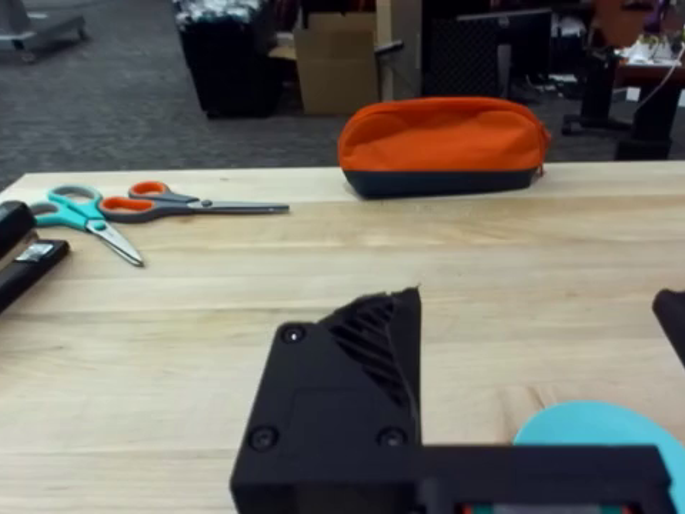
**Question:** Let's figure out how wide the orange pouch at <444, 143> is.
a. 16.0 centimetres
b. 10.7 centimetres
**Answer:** b

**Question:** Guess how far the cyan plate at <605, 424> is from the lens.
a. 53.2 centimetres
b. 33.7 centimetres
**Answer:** b

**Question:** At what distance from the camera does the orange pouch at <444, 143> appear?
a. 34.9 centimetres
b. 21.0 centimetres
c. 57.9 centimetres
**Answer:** c

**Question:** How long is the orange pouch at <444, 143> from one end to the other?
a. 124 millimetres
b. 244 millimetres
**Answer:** b

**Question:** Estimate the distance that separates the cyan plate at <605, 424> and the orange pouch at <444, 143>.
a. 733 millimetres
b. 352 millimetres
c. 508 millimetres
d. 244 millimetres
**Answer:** b

